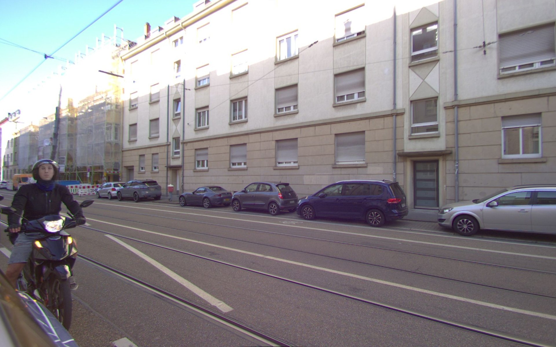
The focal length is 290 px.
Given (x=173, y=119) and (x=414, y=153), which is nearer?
(x=414, y=153)

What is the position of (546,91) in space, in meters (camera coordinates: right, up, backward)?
(9.85, 2.87, -10.45)

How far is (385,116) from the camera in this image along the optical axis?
14.0 m

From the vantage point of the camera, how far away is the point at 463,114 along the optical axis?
12.1 metres

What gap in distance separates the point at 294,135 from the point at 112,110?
23568 millimetres

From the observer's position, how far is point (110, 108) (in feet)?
105

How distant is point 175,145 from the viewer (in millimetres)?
26296

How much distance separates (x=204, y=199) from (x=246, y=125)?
6110 mm

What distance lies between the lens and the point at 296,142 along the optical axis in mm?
17465

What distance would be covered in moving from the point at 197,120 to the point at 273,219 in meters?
14.7

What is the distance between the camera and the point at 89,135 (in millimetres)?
32335

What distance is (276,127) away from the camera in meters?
18.0

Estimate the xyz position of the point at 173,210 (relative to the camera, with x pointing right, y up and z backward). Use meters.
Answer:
(-5.35, -1.99, -15.49)

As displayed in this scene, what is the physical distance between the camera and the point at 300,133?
17.0 m

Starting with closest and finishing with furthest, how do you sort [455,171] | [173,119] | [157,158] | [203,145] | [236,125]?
[455,171], [236,125], [203,145], [173,119], [157,158]

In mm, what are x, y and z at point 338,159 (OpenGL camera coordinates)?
(3509, 694, -15702)

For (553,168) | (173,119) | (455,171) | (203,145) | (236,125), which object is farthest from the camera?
(173,119)

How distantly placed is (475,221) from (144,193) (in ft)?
65.3

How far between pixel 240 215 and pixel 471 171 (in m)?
9.95

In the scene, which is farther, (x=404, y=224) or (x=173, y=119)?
(x=173, y=119)

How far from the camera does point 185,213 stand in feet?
44.8

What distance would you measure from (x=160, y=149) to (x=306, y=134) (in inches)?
616

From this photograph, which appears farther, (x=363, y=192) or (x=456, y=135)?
(x=456, y=135)
